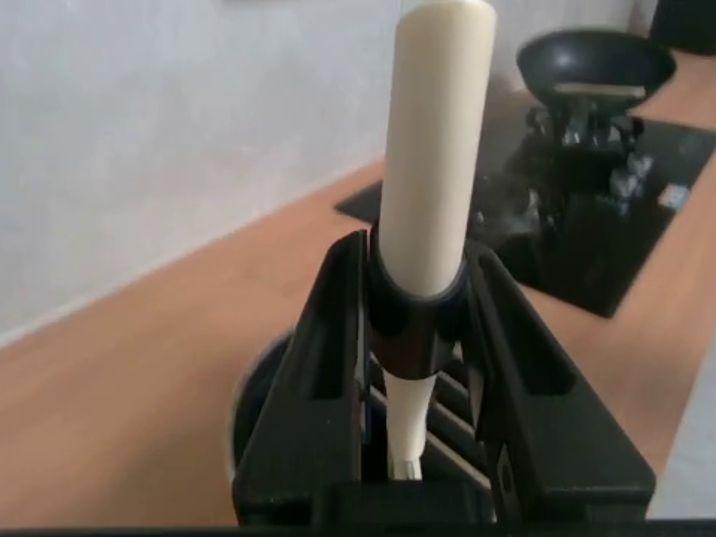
[request] Okay, how far behind point (29, 263) does the dark pan located at (594, 67) sit? [m] Tell me briefly.
[reply] About 0.437 m further away.
[request] Okay, how far behind point (555, 313) does point (331, 114) sit? [m] Tell me briefly.
[reply] About 0.258 m further away.
[request] Okay, how far behind point (38, 67) does point (164, 218) sit? [m] Tell me briefly.
[reply] About 0.162 m further away.
[request] From the camera's viewpoint, is point (279, 327) closer in than point (270, 176)? Answer yes or no.
[reply] yes
